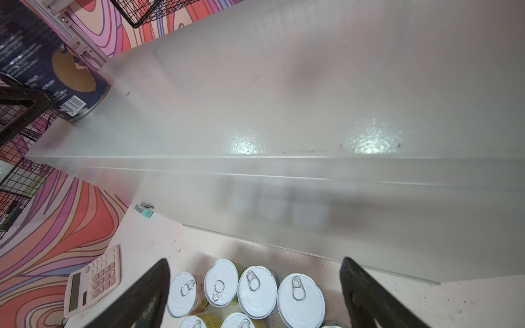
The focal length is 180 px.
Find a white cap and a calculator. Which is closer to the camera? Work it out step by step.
White cap: at (301, 305), depth: about 29.0 cm
Calculator: at (92, 281), depth: about 53.2 cm
Comparison: 29.0 < 53.2
Closer: white cap
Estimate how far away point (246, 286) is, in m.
0.335
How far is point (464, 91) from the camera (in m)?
0.071
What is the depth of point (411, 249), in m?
0.166
